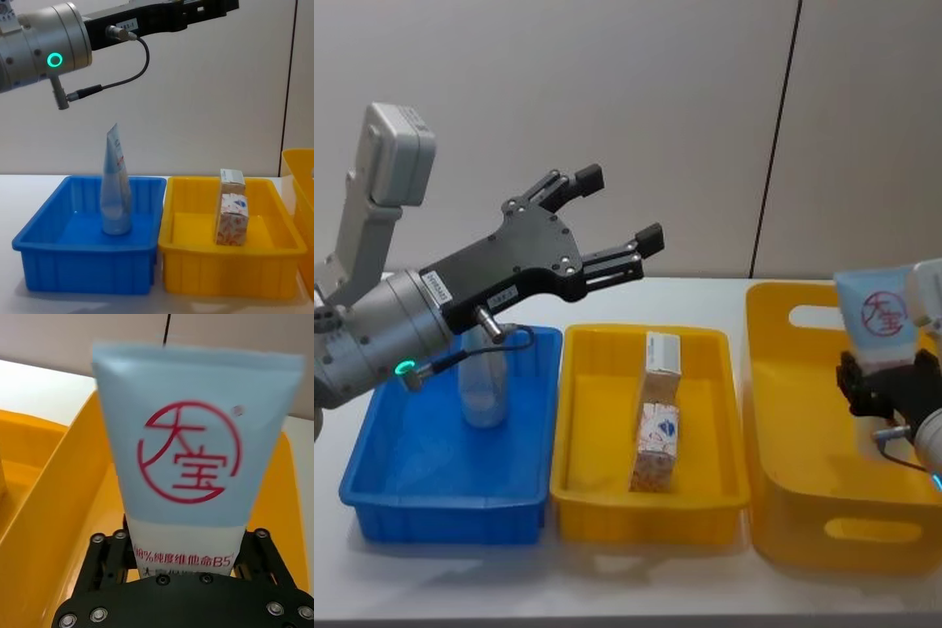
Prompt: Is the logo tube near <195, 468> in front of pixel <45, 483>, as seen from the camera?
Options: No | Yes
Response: Yes

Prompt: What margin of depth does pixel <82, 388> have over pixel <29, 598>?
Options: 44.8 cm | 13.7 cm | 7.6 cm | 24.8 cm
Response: 24.8 cm

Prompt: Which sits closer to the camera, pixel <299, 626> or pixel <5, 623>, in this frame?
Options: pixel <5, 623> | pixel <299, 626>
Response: pixel <299, 626>

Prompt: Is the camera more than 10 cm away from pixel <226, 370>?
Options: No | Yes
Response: No

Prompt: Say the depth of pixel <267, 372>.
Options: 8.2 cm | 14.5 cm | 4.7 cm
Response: 8.2 cm

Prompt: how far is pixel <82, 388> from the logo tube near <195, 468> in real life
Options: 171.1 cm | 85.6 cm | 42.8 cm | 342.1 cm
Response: 42.8 cm

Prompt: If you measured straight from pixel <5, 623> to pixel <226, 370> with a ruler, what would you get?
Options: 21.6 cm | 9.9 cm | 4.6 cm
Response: 21.6 cm

